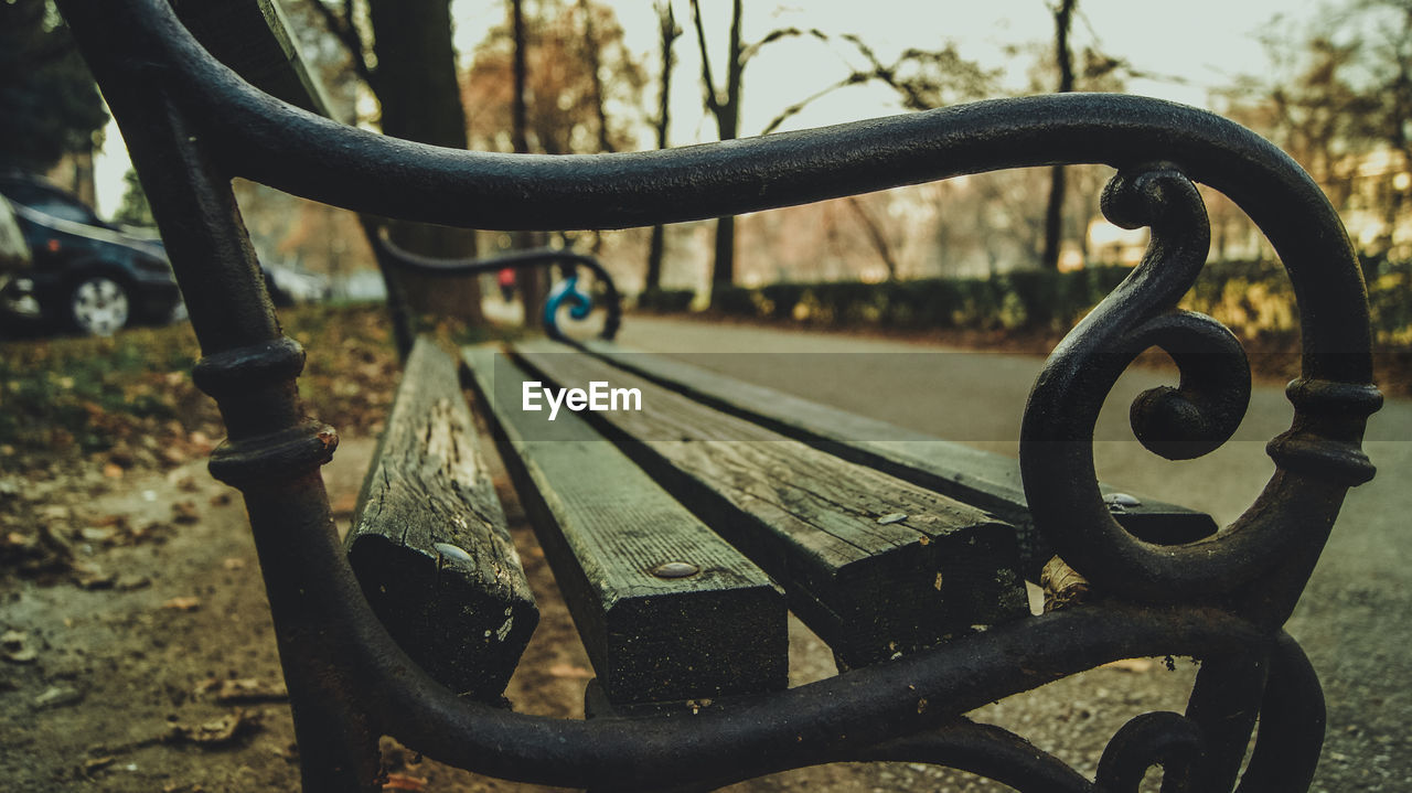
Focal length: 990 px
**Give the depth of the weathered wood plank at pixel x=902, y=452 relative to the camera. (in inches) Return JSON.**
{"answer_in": 28.1}

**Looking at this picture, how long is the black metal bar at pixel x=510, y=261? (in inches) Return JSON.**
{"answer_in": 16.7}

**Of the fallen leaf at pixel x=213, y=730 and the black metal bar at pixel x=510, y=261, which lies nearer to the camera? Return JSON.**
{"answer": "fallen leaf"}

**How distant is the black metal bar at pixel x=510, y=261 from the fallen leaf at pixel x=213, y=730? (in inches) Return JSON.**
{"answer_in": 35.6}

